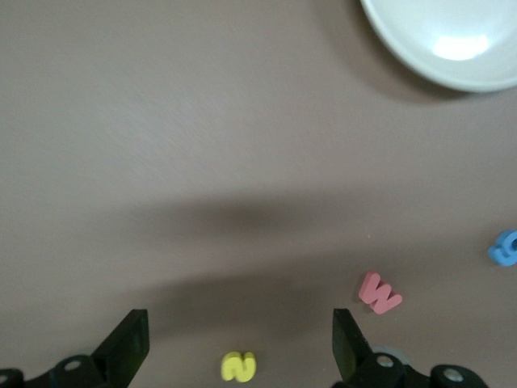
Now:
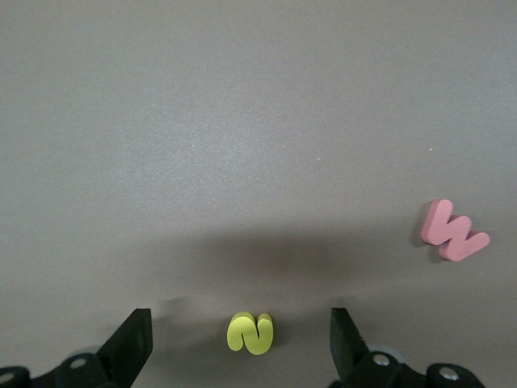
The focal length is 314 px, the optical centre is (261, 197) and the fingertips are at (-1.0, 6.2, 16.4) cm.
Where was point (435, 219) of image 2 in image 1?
[368, 286]
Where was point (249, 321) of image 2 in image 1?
[238, 360]
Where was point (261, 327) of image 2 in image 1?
[247, 363]
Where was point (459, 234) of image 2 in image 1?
[383, 296]
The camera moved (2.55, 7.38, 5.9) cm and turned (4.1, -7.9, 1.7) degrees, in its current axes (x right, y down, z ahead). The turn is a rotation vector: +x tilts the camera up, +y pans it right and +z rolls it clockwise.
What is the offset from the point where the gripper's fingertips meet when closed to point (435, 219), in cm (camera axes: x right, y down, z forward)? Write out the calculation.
Match in image 1: (368, 286)
Lens distortion: small
With the camera's turn undone = (368, 286) rotated by (-4.1, 7.9, -1.7) degrees = (426, 313)
Parallax in y = 313 - 219 = 94 px
Pixels from centre = 313 - 197 = 116 px
Depth = (focal length * move down - pixels from centre * move ahead) / parallax = (314 * 7.38 - 116 * 5.9) / 94 = (2317.32 - 684.4) / 94 = 1632.92 / 94 = 17.4 cm
Right of the camera: about 9.8 cm
Down from the camera: about 1.2 cm
From the fingertips = (right, down, depth) - fingertips = (9.8, 1.2, 17.4) - (-1.0, 6.2, 16.4) = (10.8, -5.0, 1.0) cm
Would the fingertips close on that exact spot? no
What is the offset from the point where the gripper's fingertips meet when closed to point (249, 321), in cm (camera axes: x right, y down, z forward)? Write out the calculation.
Match in image 1: (238, 360)
Lens distortion: small
With the camera's turn undone = (238, 360) rotated by (-4.1, 7.9, -1.7) degrees = (287, 390)
Parallax in y = 390 - 321 = 69 px
Pixels from centre = 390 - 197 = 193 px
Depth = (focal length * move down - pixels from centre * move ahead) / parallax = (314 * 7.38 - 193 * 5.9) / 69 = (2317.32 - 1138.7) / 69 = 1178.62 / 69 = 17.1 cm
Right of the camera = (x - centre x) * depth / focal length = (249 - 261) * 17.1 / 314 = -0.7 cm
Down from the camera = (y - centre y) * depth / focal length = (321 - 197) * 17.1 / 314 = 6.8 cm
From the fingertips = (right, down, depth) - fingertips = (-0.7, 6.8, 17.1) - (-1.0, 6.2, 16.4) = (0.3, 0.6, 0.7) cm
Would the fingertips close on that exact spot? maybe
